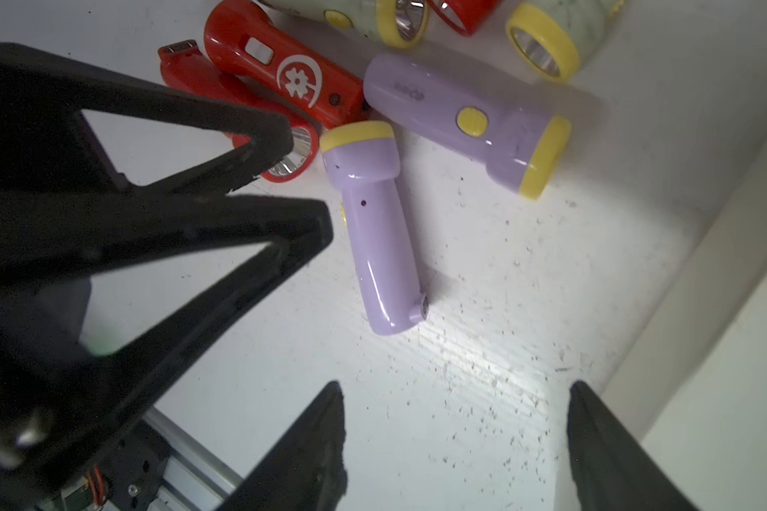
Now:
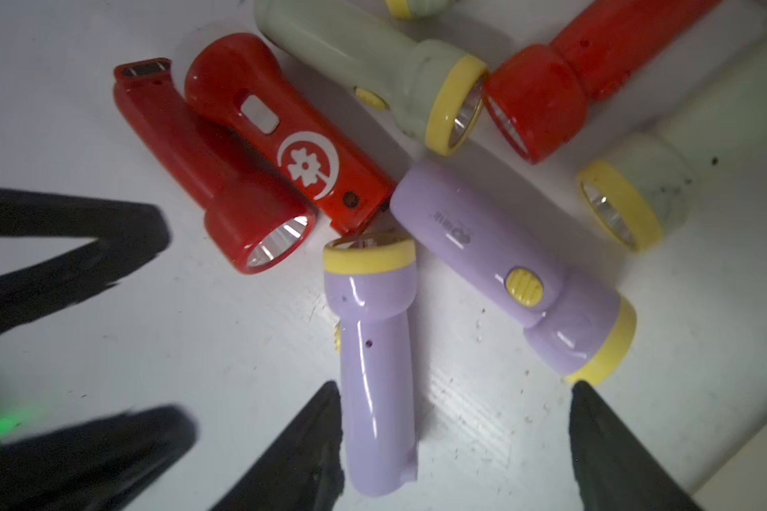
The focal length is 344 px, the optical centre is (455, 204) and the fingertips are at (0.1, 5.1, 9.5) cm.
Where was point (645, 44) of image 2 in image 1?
out of view
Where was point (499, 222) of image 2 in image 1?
[446, 80]
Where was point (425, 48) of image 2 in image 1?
out of view
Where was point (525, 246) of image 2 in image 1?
[470, 94]
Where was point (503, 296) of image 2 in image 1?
[458, 137]
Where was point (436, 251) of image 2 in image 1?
[405, 124]
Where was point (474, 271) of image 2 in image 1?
[434, 126]
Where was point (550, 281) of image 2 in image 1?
[492, 112]
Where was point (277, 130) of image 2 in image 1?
[273, 60]
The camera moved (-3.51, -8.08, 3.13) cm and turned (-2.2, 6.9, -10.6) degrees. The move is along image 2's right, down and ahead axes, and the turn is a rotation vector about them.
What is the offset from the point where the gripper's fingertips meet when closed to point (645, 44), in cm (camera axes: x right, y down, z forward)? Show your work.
In image 1: out of view, so can't triangulate
Estimated depth ≈ 14.5 cm
Right of the camera ≈ 8.0 cm
Down from the camera ≈ -6.3 cm
From the fingertips = (right, down, depth) - fingertips = (8.0, -6.3, 14.5) - (0.1, 5.1, 9.5) = (7.9, -11.4, 5.0) cm
Between the fingers? no
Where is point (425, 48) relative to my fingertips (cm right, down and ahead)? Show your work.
In image 1: out of view, so can't triangulate
Estimated depth ≈ 14.9 cm
Right of the camera ≈ -1.3 cm
Down from the camera ≈ -6.3 cm
From the fingertips = (right, down, depth) - fingertips = (-1.3, -6.3, 14.9) - (0.1, 5.1, 9.5) = (-1.4, -11.4, 5.4) cm
Between the fingers? no
